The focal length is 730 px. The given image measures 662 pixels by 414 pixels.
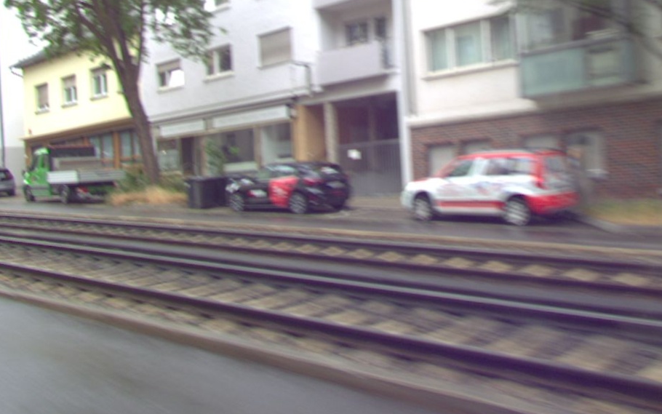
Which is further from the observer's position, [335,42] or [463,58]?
[335,42]

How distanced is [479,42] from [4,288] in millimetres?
15449

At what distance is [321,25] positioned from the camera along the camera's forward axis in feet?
84.5

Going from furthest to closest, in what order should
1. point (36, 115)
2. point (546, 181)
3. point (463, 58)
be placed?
point (36, 115) > point (463, 58) > point (546, 181)

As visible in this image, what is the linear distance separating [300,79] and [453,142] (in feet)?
23.0

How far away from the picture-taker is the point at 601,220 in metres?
14.5

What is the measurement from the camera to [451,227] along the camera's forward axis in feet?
55.9

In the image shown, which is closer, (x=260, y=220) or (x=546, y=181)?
(x=546, y=181)

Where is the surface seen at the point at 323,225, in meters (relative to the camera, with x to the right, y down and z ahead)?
(-0.16, 0.45, 18.97)

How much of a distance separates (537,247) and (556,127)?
8.29 metres

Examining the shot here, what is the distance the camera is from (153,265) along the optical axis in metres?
11.0

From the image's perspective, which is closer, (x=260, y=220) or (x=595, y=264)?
(x=595, y=264)

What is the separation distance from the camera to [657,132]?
57.4ft

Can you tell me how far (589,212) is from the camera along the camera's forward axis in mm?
15911

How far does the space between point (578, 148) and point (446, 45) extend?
5660 mm

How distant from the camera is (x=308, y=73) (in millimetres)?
25882

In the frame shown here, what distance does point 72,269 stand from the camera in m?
12.3

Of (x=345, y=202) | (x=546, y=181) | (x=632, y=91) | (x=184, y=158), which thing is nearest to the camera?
(x=546, y=181)

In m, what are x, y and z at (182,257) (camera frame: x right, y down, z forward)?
(-2.35, 0.78, 11.90)

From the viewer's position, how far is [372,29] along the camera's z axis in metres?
25.3

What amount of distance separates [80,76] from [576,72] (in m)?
28.9

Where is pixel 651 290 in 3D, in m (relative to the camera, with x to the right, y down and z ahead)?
(3.80, 0.97, 8.37)

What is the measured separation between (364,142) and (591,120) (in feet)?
38.5
